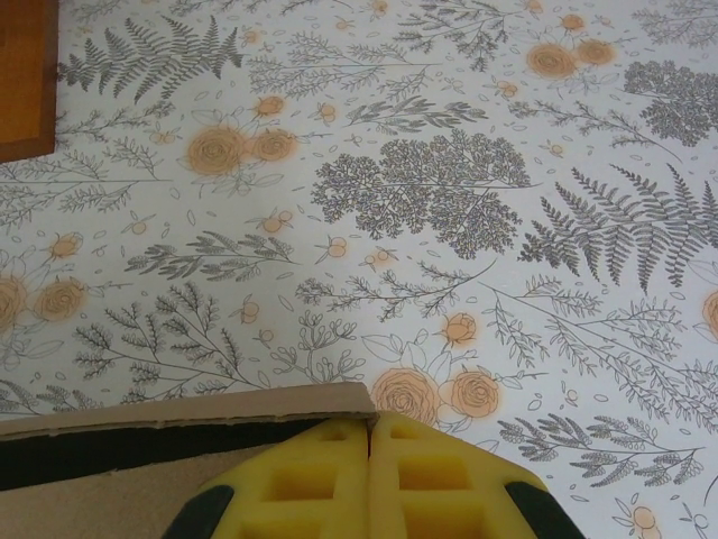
As far as I can tell, the point at [235, 493] is six centimetres from the camera.
Between the point at [129, 254] and the point at [58, 106], the nearer to the camera turns out to be the point at [129, 254].
Comparing the point at [472, 385] and the point at [85, 176], the smaller distance from the camera belongs to the point at [472, 385].
In this image, the depth of the point at [495, 17] is roughly thirty-nine centimetres.
The camera is separated from the point at [614, 449] by twenty-four centimetres.
Taking depth into account, the point at [58, 106] and the point at [614, 449] are forty-five centimetres apart.
